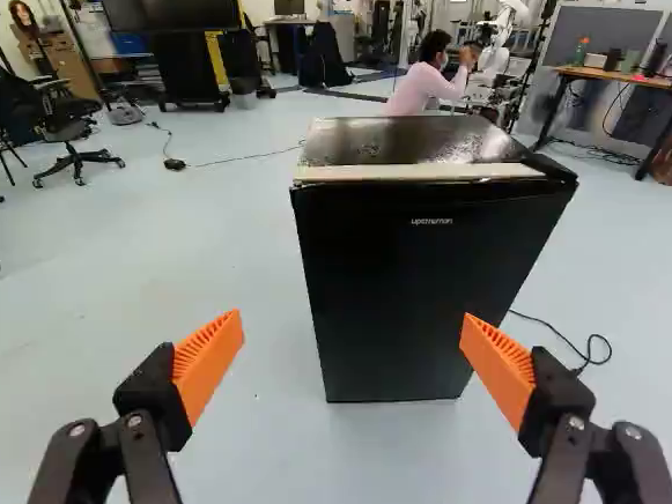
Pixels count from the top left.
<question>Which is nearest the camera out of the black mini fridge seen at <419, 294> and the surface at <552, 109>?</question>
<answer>the black mini fridge seen at <419, 294></answer>
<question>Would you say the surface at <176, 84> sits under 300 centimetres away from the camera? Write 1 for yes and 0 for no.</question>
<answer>0</answer>
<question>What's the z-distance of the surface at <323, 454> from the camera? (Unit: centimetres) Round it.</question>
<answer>80 centimetres</answer>
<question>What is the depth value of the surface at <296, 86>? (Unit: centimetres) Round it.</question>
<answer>554 centimetres</answer>
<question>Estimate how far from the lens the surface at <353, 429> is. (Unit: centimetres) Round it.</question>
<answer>85 centimetres</answer>
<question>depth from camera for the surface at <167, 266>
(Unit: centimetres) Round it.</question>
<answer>151 centimetres</answer>
